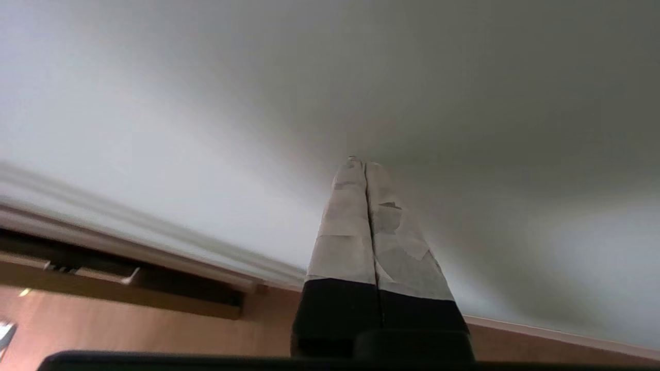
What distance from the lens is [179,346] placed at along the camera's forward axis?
113.8 centimetres

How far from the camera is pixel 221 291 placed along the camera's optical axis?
1.065 meters

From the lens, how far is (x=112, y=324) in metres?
1.392

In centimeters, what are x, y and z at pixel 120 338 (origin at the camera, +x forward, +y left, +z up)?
(132.1, 84.8, -60.9)

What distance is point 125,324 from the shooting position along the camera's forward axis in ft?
4.407

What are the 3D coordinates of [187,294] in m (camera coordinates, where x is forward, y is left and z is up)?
(0.974, 0.426, -0.317)

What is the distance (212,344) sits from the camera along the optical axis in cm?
106.6

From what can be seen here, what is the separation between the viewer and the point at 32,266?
711 millimetres

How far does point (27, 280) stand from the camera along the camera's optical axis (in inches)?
25.66

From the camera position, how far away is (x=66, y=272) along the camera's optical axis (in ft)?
2.455

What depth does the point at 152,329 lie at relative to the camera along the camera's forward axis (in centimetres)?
124.5
